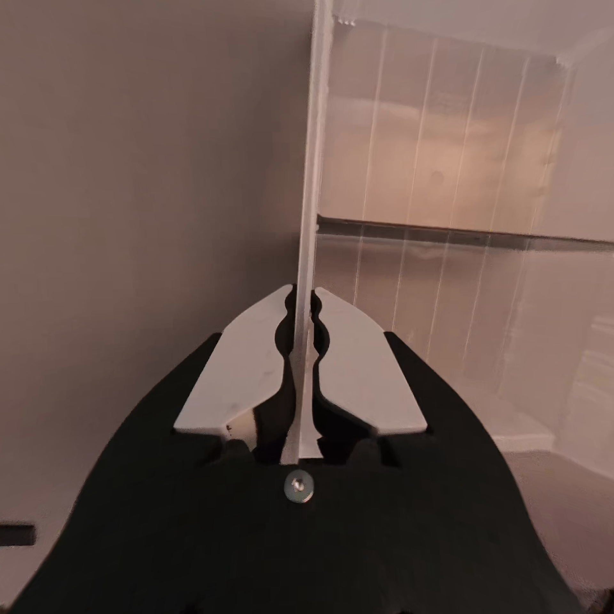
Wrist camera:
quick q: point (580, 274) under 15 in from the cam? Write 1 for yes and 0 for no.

1

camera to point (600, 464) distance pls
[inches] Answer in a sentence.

The depth of point (600, 464) is 10.6 in.

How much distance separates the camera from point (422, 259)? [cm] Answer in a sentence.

From the lens, point (422, 259) is about 20.2 cm away.

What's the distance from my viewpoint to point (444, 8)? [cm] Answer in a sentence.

Point (444, 8) is at a depth of 16.7 cm.

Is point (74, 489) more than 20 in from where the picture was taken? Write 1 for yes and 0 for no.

0

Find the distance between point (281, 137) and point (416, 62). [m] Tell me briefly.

Straight-line distance, point (281, 137) to point (416, 62): 0.103 m.

